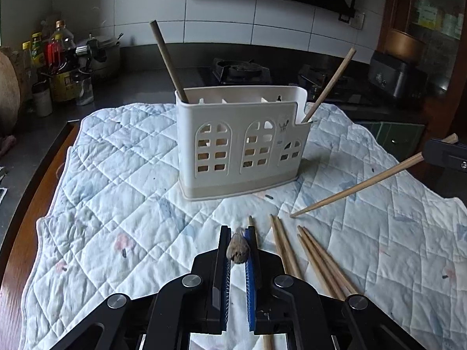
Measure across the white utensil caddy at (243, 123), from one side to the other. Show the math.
Physical size ≈ 15.3 cm
Opposite edges: (242, 86), (246, 192)
Size in the image = √((246 - 242)² + (192 - 86)²) = 106 px
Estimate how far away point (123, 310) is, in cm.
5.6
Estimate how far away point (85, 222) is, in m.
0.276
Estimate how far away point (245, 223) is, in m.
0.310
